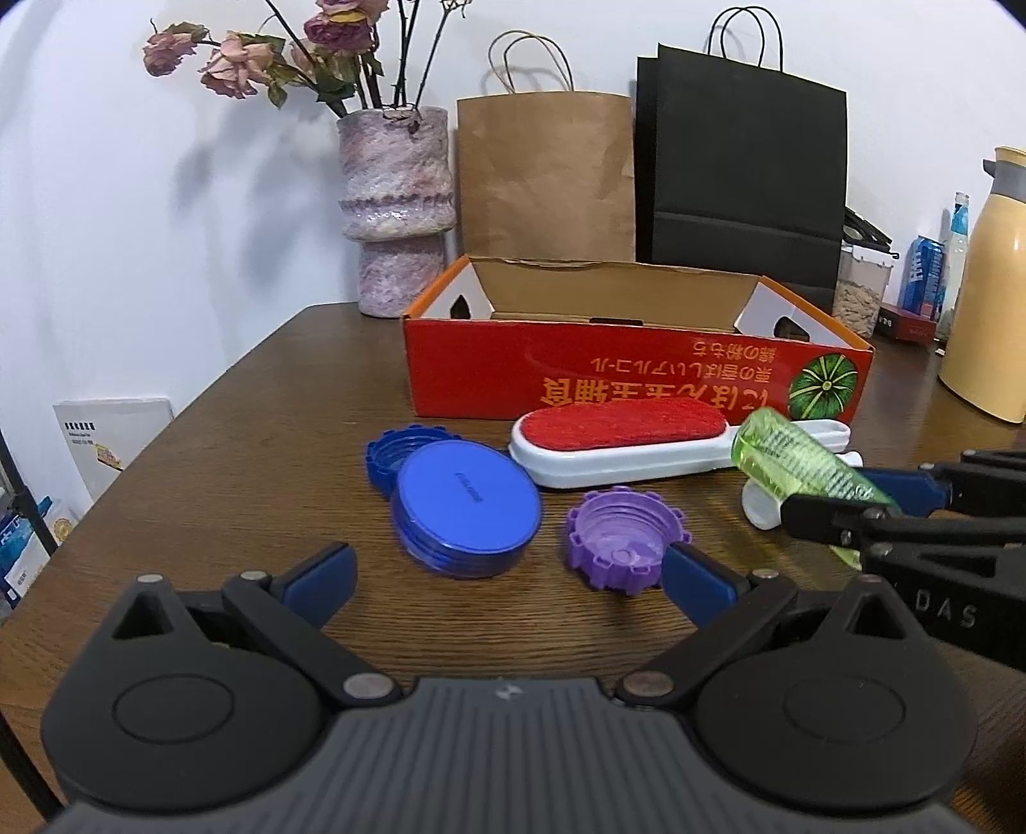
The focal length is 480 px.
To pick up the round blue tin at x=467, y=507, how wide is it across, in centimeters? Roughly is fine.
approx. 6 centimeters
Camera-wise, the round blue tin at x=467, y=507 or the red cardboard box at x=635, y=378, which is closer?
the round blue tin
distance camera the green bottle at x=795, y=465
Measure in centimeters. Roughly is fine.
approx. 17 centimeters
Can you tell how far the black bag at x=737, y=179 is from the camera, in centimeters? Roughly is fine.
approx. 44 centimeters
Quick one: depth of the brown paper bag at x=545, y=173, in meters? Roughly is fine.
approx. 0.49 meters
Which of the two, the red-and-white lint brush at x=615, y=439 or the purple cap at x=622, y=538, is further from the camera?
the red-and-white lint brush
